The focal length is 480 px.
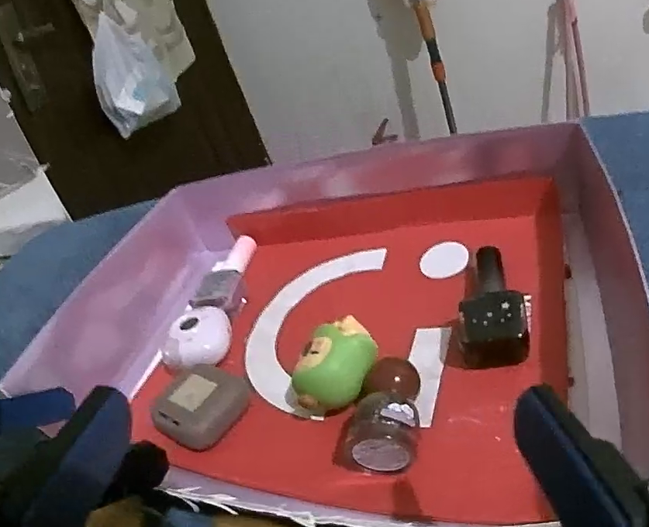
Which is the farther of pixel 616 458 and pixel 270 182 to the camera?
pixel 270 182

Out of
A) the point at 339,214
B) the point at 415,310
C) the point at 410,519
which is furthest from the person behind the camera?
the point at 339,214

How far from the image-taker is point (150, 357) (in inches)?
12.41

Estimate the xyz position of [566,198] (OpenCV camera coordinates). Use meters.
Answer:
(0.156, -0.042, 0.277)

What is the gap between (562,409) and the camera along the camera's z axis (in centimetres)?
9.1

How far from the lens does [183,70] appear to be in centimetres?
123.2

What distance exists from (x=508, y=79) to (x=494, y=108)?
10.1 cm

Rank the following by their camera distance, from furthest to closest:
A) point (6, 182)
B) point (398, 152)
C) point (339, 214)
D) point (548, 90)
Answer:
point (548, 90) → point (6, 182) → point (339, 214) → point (398, 152)

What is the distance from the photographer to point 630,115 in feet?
1.207

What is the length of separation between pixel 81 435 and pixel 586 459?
10.0 cm

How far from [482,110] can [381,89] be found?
1.016 feet

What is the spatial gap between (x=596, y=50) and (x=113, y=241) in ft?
4.075

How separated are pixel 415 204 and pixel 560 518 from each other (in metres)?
0.254

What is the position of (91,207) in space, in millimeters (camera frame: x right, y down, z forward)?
(-521, -124, 967)

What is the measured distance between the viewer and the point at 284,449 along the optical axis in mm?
222

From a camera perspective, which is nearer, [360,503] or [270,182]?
[360,503]

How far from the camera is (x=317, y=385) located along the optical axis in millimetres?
214

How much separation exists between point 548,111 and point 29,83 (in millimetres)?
1335

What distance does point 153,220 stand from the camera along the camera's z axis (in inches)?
13.85

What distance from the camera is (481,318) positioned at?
0.718 ft

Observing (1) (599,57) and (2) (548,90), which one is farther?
(2) (548,90)

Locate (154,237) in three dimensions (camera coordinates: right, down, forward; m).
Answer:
(-0.132, -0.020, 0.353)

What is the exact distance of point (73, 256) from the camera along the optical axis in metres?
0.527
